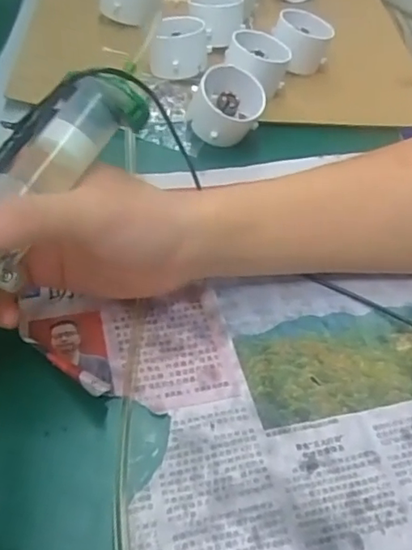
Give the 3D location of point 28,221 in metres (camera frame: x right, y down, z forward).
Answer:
(-0.073, -0.022, 0.236)

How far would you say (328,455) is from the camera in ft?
0.950

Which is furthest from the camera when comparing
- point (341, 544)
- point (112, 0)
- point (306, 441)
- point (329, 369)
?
point (112, 0)

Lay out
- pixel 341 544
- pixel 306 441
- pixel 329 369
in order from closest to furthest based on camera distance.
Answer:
pixel 341 544 → pixel 306 441 → pixel 329 369

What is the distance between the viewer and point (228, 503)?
0.269 metres

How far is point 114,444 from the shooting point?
0.927 ft

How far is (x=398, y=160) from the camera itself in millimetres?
348

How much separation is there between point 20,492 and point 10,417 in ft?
0.125

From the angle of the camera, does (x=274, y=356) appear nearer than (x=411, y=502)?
No

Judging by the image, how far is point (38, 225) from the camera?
0.239 metres

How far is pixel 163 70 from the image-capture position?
0.469 metres

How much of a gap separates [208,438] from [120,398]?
4.9 cm

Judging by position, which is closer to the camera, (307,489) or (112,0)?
(307,489)

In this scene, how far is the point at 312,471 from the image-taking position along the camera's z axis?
0.284m

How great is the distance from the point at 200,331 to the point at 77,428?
85 mm

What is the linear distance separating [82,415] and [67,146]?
0.435 ft

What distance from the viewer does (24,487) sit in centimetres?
26.5

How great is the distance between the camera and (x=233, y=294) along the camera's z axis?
349 mm

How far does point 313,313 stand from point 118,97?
0.170 m

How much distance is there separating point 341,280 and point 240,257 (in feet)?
0.257

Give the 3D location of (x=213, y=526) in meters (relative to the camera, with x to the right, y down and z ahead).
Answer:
(0.003, 0.110, 0.262)

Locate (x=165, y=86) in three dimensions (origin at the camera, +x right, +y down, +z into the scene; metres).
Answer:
(-0.034, -0.157, 0.474)

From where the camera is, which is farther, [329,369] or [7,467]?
[329,369]
